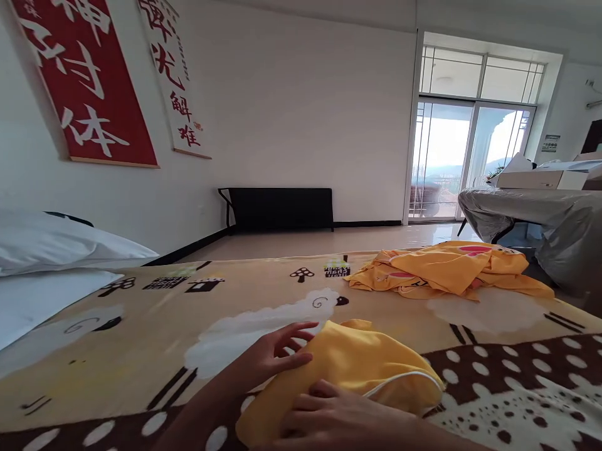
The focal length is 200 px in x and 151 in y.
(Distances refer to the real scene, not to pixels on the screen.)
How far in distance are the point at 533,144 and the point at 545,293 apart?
340.6 centimetres

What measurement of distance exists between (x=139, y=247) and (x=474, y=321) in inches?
47.84

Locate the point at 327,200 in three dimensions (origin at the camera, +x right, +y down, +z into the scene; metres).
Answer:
(0.297, -0.392, 2.378)

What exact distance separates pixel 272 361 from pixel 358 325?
0.670 feet

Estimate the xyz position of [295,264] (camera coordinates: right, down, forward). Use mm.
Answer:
(-19, 218, 918)

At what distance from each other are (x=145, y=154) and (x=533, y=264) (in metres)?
3.109

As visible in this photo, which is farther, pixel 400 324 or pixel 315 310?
pixel 315 310

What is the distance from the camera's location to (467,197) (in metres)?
1.259

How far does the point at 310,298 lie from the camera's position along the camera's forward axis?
0.641 m

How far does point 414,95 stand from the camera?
6.180 feet

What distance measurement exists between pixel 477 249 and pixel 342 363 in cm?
65.3

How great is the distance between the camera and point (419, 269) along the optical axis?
1.904ft

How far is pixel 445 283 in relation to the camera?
506mm

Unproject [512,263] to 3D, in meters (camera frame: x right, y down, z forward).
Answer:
(0.699, 0.175, 0.505)

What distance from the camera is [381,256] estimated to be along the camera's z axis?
2.432 ft

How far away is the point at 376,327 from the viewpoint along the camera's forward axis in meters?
0.461

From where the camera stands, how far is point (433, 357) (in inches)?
13.37

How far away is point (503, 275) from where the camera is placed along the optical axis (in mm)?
494

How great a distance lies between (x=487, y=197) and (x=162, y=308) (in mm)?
1718
